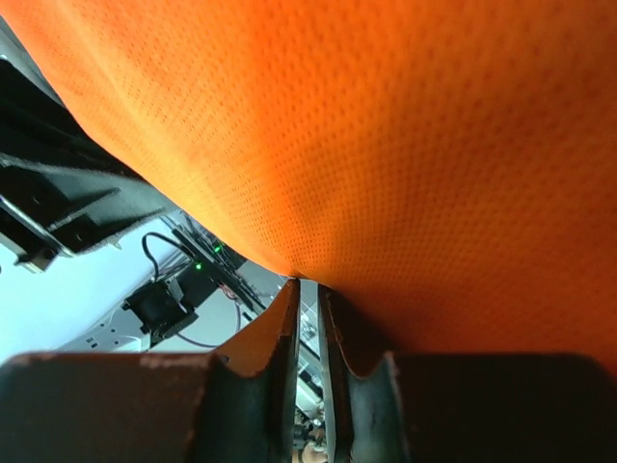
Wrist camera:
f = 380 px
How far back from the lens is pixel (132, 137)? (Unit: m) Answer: 0.151
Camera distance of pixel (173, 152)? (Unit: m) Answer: 0.143
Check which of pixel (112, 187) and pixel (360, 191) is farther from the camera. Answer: pixel (112, 187)
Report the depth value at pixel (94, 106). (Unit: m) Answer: 0.153
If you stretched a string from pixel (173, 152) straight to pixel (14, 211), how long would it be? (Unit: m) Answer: 0.119
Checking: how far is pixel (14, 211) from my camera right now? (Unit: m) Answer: 0.197
